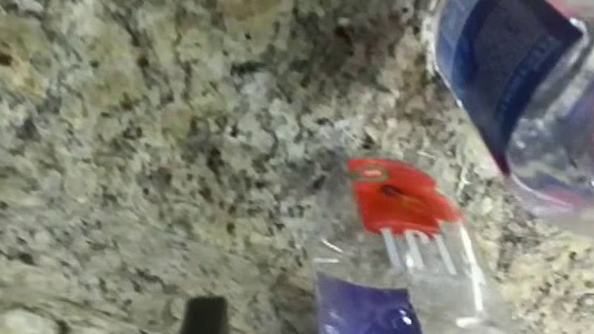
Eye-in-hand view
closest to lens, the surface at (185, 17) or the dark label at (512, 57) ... dark label at (512, 57)
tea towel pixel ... Tea towel not visible.
